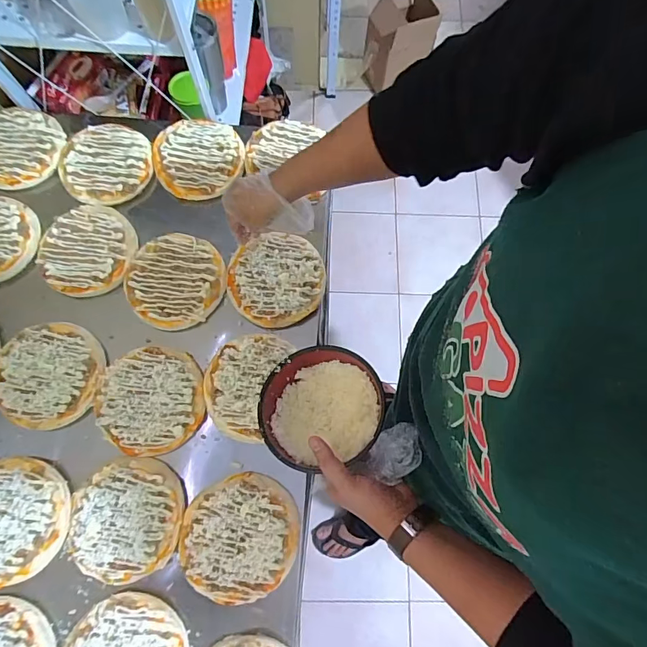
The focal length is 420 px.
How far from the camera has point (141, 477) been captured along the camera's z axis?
55.4cm

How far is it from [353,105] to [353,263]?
2.423 feet

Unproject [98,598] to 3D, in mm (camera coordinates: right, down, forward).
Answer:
(-283, 346, 528)

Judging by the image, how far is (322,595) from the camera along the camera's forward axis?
1.199m

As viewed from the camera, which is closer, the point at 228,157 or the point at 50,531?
the point at 50,531

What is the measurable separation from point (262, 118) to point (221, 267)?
80.9cm

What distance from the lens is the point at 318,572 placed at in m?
1.232

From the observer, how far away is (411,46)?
1469mm

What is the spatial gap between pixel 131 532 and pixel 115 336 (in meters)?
0.279

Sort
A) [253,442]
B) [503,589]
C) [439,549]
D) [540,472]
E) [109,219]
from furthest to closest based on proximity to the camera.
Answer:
[109,219]
[253,442]
[439,549]
[503,589]
[540,472]

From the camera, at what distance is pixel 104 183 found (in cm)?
67.8

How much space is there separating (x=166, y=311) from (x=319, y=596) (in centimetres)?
101.0

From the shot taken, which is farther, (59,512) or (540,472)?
(59,512)

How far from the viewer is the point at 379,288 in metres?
1.449

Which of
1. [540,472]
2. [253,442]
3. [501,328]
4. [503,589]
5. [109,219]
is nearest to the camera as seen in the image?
[540,472]

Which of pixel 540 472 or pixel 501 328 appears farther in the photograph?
pixel 501 328

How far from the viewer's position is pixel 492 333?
23.5cm

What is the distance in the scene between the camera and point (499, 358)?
22.3 cm

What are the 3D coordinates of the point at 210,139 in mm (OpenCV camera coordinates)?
(-189, -308, 702)

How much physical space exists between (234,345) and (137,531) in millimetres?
265

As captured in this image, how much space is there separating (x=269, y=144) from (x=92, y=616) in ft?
2.338

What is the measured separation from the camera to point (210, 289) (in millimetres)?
632

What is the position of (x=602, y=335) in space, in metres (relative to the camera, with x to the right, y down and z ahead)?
(0.113, 0.005, 0.170)
